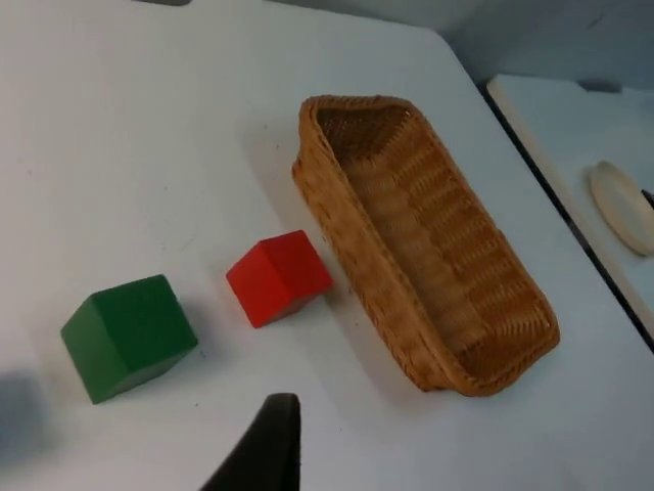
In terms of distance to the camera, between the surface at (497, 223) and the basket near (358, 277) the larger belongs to the surface at (497, 223).
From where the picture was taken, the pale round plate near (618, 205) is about 114.6 centimeters away.
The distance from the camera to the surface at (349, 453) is 46.4 centimeters.
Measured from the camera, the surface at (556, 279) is 81.3 centimeters away.
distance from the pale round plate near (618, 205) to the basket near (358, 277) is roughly 78.3 centimeters
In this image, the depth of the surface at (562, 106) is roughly 127.5 centimeters.
